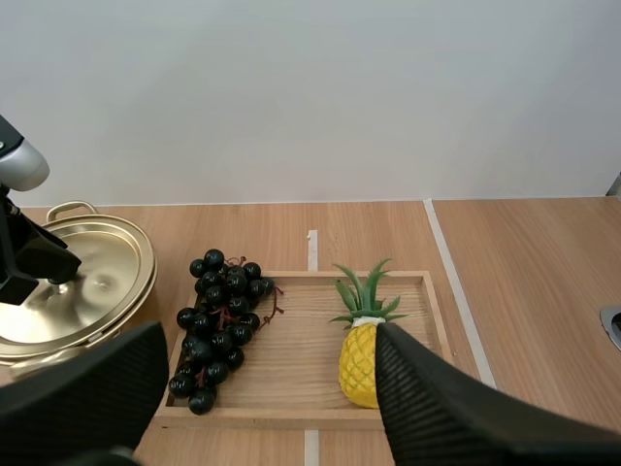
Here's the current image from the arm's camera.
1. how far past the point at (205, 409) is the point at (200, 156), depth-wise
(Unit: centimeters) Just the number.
19.0
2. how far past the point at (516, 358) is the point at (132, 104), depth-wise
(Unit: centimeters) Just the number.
7.8
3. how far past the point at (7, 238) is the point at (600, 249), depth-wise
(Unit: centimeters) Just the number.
21.1
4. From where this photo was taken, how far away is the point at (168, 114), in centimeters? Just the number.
45.1
